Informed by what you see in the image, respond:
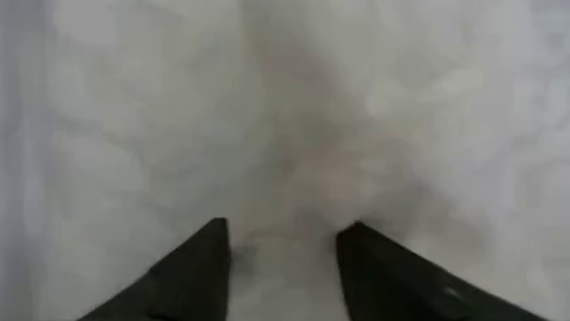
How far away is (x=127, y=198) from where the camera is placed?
113 mm

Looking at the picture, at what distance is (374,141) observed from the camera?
12.9 cm

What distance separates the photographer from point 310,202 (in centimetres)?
12.3

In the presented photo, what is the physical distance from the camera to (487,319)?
65 mm

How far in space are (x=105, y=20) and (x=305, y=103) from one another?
64 millimetres

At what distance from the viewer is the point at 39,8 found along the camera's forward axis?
4.55 inches

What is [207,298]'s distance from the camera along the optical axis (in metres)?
0.07

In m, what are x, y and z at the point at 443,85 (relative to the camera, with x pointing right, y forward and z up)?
(0.049, 0.137, 0.024)

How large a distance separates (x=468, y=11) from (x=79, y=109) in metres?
0.12

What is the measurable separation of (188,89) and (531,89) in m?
0.11

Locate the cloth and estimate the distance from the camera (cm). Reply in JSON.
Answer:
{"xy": [344, 85], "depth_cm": 12.9}

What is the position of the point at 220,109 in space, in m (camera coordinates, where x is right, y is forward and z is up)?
(-0.019, 0.123, 0.015)

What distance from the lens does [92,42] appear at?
0.12m

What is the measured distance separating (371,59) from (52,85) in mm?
94

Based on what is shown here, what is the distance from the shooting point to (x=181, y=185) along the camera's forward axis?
0.384ft
